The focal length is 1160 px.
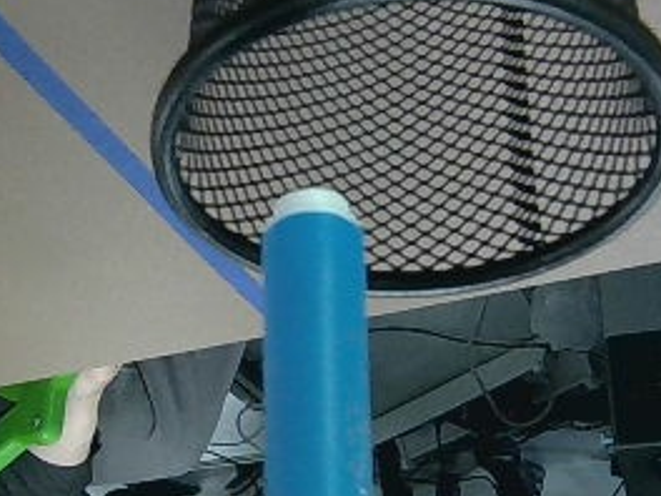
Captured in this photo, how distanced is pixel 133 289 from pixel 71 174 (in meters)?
0.076

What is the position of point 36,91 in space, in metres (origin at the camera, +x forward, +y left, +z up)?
(0.339, 0.086, 0.046)

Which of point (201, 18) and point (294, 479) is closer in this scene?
point (294, 479)

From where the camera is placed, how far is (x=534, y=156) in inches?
9.56

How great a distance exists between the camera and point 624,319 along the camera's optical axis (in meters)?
1.520

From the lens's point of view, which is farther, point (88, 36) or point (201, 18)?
point (88, 36)

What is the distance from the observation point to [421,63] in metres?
0.255

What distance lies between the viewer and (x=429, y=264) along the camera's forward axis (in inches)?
9.70

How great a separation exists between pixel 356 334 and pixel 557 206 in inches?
3.80

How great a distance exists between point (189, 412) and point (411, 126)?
2.796 feet

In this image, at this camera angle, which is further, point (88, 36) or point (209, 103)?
point (88, 36)

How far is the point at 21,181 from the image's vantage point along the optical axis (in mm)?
379

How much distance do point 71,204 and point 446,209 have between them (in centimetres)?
17.9

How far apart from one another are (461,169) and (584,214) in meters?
0.032

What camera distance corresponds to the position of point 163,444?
3.499ft

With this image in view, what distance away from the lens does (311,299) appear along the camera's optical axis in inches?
5.91

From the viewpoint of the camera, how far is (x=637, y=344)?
149.9cm

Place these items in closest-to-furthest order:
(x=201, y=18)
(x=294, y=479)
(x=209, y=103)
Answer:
1. (x=294, y=479)
2. (x=201, y=18)
3. (x=209, y=103)

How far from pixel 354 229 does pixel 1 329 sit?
34.5 cm

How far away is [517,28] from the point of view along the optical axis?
257 millimetres

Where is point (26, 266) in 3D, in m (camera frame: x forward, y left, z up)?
(0.425, 0.113, -0.007)

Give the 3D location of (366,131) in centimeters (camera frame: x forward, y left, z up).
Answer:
(25.5, -0.8, 2.5)

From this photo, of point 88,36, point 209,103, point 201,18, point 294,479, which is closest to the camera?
point 294,479
